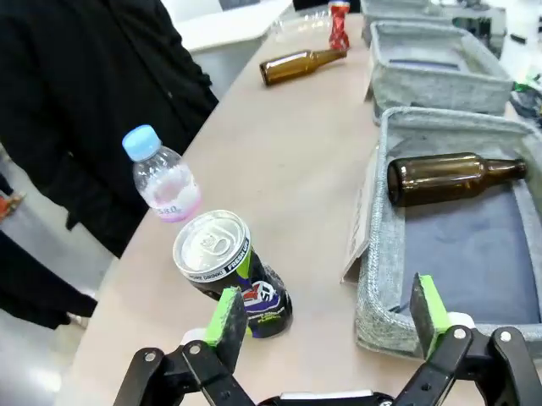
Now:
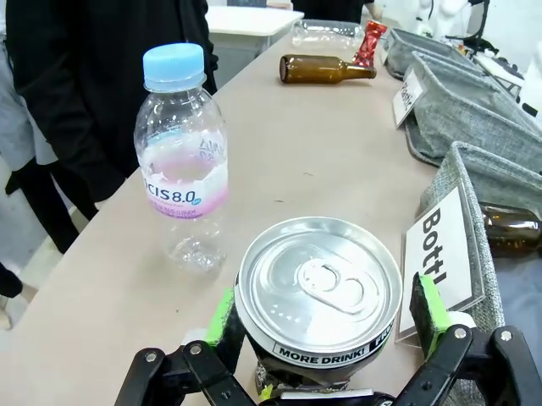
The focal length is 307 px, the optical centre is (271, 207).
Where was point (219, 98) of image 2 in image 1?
[215, 116]
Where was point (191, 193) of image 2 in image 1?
[173, 207]
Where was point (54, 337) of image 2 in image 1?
[119, 314]
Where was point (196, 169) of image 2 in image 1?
[171, 193]
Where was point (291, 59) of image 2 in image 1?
[267, 65]
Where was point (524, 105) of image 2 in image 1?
[511, 36]
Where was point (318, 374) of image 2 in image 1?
[212, 286]
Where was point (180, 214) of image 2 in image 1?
[173, 220]
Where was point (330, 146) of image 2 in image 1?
[301, 136]
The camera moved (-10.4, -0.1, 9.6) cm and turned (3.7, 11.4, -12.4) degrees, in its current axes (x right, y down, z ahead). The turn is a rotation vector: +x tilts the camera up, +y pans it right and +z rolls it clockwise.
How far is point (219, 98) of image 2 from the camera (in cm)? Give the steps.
In image 1: (215, 116)
Lens distortion: too large to triangulate
Depth by eye ≈ 46.8 cm
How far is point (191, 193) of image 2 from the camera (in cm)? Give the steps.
In image 1: (173, 207)
Lens distortion: small
With the camera's turn undone = (173, 207) rotated by (-3.7, -11.4, 12.4) degrees = (101, 198)
Parallax in x = 101 − 191 = -90 px
Pixels from centre = 101 − 271 = -170 px
Depth = (focal length × move right − pixels from centre × move ahead) / parallax = (307 × (-10.4) − (-170) × 9.6) / (-90) = (-3192.8 − (-1632)) / (-90) = -1560.8 / (-90) = 17.3 cm
